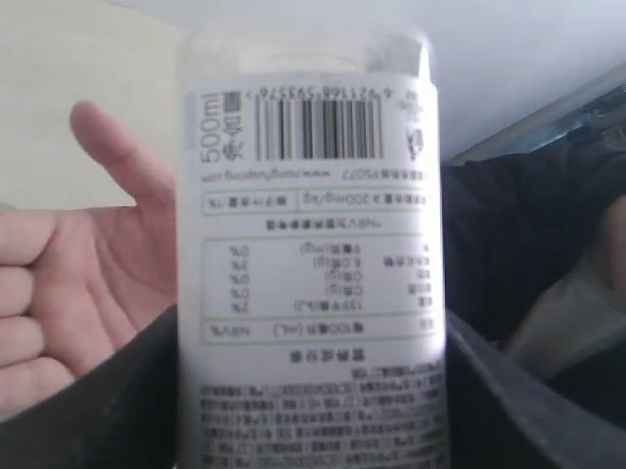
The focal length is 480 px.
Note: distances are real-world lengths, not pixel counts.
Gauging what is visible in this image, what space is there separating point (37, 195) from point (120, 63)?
0.506 ft

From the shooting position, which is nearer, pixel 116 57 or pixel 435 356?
pixel 435 356

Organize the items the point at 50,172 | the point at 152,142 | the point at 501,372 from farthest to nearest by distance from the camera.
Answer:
the point at 152,142, the point at 50,172, the point at 501,372

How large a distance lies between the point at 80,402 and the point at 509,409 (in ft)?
0.215

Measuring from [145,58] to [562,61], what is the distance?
0.738 metres

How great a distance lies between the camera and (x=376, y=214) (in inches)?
3.75

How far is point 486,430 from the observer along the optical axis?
3.20 inches

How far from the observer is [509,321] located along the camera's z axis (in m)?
0.544

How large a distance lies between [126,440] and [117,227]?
16.0 cm

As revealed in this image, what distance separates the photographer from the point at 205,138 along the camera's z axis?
9.8cm

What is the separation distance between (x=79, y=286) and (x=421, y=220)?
15.9 cm

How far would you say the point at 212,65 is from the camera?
101 mm

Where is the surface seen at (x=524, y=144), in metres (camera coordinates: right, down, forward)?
(0.477, -0.154, 1.084)

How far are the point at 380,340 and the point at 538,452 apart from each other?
3.4 cm

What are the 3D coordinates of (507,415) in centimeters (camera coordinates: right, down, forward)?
(3.0, 3.1, 7.4)

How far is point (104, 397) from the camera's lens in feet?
0.247

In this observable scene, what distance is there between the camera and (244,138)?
0.312 feet

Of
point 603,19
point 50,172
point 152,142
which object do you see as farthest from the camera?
point 603,19

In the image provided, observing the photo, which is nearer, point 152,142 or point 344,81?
point 344,81

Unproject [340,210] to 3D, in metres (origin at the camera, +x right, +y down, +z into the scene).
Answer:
(0.006, 0.000, 0.094)

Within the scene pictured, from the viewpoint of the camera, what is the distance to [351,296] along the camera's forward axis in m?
0.093

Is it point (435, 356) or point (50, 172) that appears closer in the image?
point (435, 356)

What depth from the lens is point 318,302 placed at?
9.2 cm
